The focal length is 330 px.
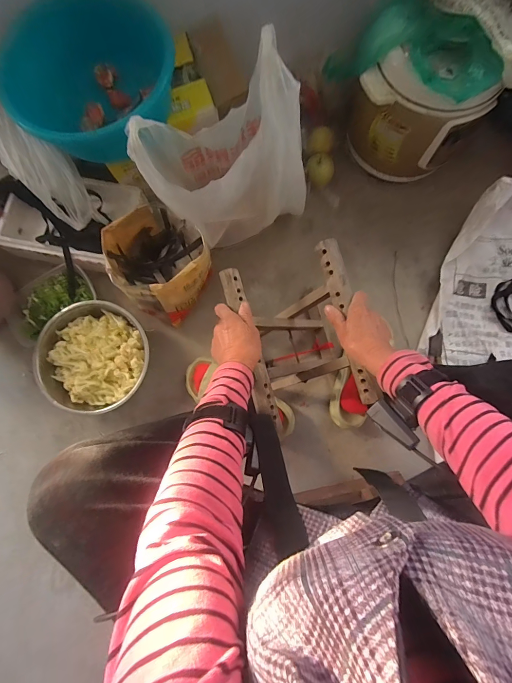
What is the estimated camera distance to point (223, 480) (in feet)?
1.077

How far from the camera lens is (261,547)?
0.349 metres

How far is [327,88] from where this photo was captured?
0.800 m

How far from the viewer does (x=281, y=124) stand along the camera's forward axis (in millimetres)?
528

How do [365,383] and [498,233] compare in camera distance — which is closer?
[365,383]

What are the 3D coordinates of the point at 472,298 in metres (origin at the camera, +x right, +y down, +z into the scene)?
(0.518, -0.102, 0.789)

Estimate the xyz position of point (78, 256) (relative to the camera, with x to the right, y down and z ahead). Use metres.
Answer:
(-0.406, -0.196, 0.755)

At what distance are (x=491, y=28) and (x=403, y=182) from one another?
312 mm

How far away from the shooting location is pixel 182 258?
0.658m

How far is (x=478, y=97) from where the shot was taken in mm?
606

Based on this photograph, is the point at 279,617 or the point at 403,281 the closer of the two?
the point at 279,617

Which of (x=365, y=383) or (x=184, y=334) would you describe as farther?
(x=184, y=334)

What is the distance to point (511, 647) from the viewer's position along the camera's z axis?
15.9cm

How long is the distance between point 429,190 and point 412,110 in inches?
8.68

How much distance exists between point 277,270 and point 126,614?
0.748 metres

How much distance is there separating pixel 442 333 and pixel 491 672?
74.3 cm

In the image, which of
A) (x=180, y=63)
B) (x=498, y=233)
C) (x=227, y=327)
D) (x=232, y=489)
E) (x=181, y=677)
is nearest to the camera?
(x=181, y=677)

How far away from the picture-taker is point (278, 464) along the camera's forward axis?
39.3 cm

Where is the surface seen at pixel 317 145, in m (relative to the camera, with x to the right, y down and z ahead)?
(0.151, -0.485, 0.816)

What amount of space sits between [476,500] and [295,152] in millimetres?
569

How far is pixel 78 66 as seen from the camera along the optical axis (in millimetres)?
656

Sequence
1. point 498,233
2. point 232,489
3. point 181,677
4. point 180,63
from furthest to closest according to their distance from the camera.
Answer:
point 498,233
point 180,63
point 232,489
point 181,677

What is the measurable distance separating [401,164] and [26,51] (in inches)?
30.62
